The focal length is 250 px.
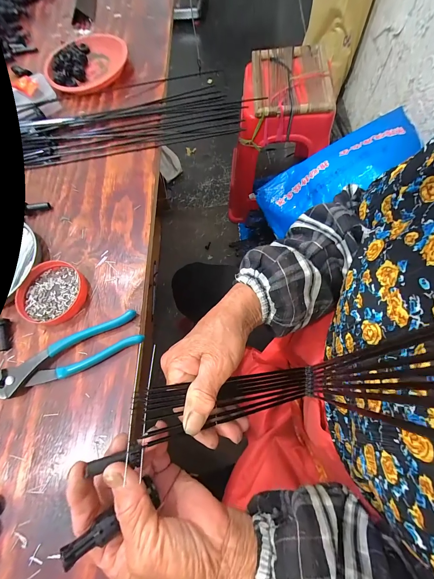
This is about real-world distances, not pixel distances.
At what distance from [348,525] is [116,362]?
274 millimetres

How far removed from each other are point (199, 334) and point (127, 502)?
0.418 ft

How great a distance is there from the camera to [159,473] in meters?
0.219

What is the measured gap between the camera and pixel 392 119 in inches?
28.79

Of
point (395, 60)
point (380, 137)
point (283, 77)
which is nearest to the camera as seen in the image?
point (380, 137)

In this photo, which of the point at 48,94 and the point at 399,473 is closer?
the point at 399,473

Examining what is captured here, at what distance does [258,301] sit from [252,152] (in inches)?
31.80

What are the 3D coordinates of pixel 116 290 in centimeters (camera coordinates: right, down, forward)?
(-12.7, 0.2, 31.3)

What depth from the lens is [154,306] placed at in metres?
1.145

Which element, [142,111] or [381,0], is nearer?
[142,111]

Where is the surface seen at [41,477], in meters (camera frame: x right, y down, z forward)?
(-0.178, 0.190, 0.251)

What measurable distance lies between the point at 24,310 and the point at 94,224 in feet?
0.468

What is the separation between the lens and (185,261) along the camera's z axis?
3.918 ft

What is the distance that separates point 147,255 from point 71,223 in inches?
5.02

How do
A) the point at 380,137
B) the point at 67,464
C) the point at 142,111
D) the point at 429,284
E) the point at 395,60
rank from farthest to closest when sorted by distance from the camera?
1. the point at 395,60
2. the point at 380,137
3. the point at 142,111
4. the point at 67,464
5. the point at 429,284

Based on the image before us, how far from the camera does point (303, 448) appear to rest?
1.269ft

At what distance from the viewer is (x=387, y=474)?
172 millimetres

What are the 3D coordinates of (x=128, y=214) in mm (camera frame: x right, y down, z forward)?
(-124, -106, 350)

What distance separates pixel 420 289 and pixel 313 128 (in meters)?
0.849

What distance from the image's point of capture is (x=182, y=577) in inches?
6.26

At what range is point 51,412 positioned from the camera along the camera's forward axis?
0.893ft

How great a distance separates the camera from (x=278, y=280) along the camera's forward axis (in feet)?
0.812

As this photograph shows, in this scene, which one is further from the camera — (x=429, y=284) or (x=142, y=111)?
(x=142, y=111)
